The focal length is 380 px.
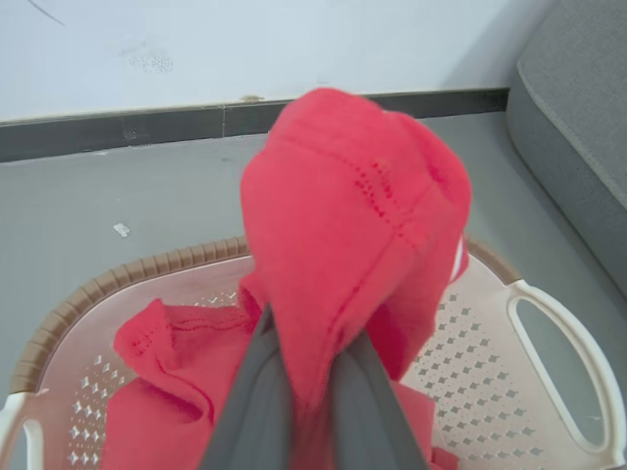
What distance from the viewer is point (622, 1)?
1.092 ft

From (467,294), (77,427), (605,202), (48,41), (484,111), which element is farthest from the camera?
(484,111)

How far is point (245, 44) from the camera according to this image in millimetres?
369

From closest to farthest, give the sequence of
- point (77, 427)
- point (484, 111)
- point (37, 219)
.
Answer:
point (77, 427), point (37, 219), point (484, 111)

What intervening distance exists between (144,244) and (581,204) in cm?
48.4

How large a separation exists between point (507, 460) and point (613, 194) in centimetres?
29.7

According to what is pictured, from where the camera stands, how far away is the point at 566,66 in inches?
15.59

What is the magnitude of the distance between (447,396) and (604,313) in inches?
11.02

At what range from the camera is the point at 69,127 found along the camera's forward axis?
1.237 ft

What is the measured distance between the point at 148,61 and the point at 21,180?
0.588 ft

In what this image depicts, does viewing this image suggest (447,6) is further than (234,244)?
Yes

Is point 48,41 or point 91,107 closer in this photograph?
point 48,41

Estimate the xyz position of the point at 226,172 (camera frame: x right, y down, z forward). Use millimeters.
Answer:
(-100, -72, 432)

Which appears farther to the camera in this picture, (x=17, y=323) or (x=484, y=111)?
(x=484, y=111)

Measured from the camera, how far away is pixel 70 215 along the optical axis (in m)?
0.366

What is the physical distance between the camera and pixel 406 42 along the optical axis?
0.432 meters

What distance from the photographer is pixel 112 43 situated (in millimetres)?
324

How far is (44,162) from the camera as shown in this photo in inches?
15.36

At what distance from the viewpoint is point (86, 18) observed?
29.9 cm

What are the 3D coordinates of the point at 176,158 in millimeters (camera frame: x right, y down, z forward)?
(-156, -88, 428)

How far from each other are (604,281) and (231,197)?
1.579ft

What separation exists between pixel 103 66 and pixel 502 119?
0.568 meters

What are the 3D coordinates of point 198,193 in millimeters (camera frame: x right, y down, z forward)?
(-126, -45, 410)
